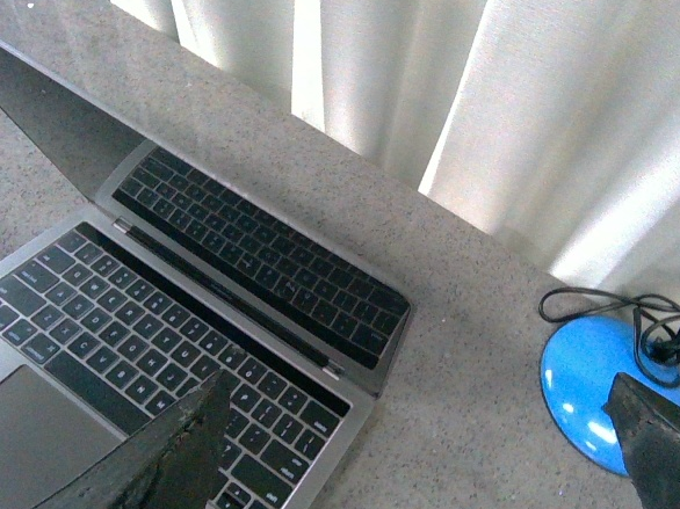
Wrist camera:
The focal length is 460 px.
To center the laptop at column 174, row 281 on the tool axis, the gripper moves 171 mm to the left and 120 mm down.
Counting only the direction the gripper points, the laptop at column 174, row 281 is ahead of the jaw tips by 251 mm.
